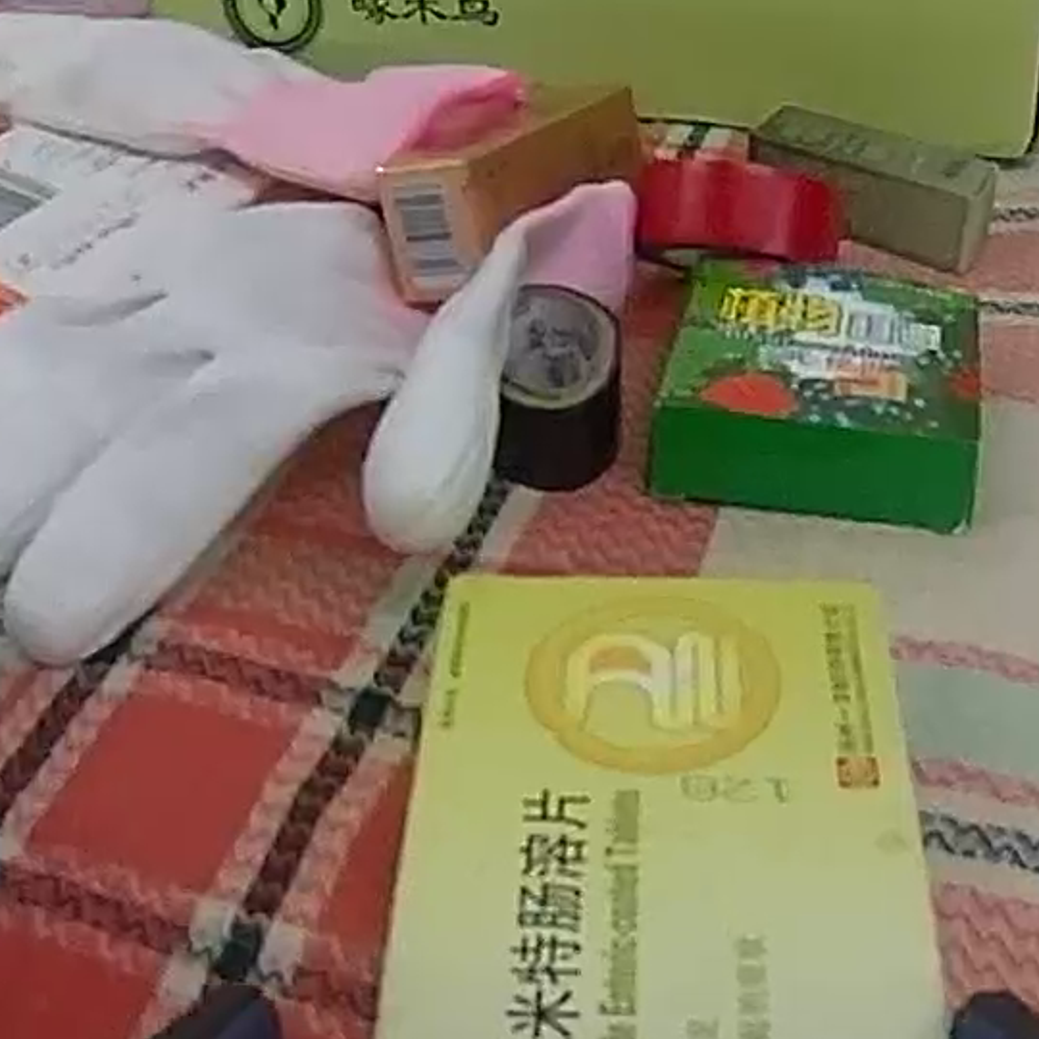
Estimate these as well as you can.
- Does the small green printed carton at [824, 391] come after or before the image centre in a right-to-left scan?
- Before
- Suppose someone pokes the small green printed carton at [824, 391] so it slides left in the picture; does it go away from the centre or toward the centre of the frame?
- Toward the centre
